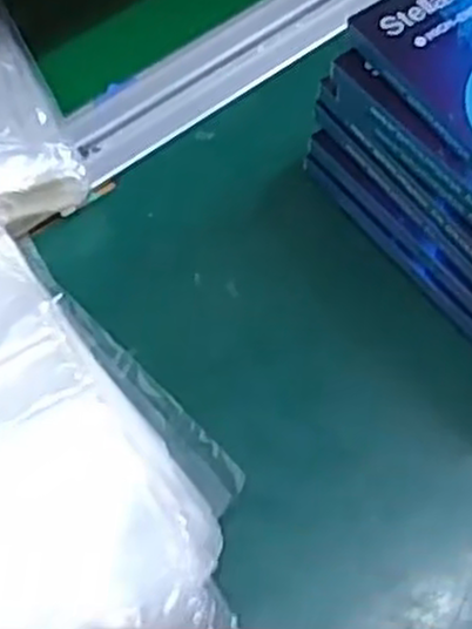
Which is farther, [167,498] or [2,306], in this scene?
[2,306]

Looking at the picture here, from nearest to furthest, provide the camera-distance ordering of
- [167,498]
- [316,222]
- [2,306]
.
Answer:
[167,498]
[2,306]
[316,222]

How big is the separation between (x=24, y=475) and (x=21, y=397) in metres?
0.029

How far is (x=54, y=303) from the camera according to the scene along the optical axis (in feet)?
1.238

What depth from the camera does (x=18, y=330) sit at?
35.7 centimetres

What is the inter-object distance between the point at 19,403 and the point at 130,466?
4.9 cm

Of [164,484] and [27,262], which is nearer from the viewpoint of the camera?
[164,484]

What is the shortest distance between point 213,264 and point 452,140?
0.416 feet

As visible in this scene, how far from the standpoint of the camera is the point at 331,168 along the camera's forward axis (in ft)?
1.289

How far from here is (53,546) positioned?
32.4 centimetres

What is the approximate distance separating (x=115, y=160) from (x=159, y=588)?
0.201 meters

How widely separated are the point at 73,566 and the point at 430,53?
0.726ft

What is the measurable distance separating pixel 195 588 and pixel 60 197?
17.6 cm

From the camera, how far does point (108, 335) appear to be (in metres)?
0.375

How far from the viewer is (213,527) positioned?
0.317m

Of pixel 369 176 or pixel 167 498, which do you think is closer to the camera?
pixel 167 498

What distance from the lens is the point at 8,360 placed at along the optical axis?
0.351 metres

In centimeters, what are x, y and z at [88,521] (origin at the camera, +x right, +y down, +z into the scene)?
(-5.2, 7.4, 32.7)

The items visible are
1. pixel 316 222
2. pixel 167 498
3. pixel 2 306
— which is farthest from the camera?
pixel 316 222

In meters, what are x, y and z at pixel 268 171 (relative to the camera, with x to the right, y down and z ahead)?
(0.015, -0.065, 0.413)

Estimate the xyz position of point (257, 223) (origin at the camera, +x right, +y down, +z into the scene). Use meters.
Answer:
(0.010, -0.041, 0.407)

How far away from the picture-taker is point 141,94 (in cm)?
44.1

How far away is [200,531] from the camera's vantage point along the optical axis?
1.042 ft
